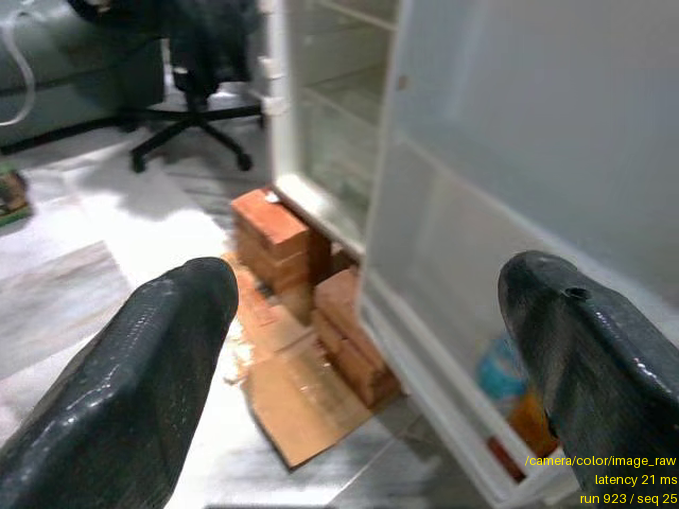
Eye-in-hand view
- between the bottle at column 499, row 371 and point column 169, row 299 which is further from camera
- The bottle at column 499, row 371.
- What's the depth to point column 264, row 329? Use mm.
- 1021 millimeters.
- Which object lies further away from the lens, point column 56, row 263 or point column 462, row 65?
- Point column 56, row 263.
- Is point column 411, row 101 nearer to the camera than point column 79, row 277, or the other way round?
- Point column 411, row 101.
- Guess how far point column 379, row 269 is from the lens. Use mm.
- 626 millimeters.
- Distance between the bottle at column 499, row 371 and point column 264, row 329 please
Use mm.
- 641 millimeters.
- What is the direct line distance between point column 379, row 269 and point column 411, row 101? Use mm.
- 252 millimeters.
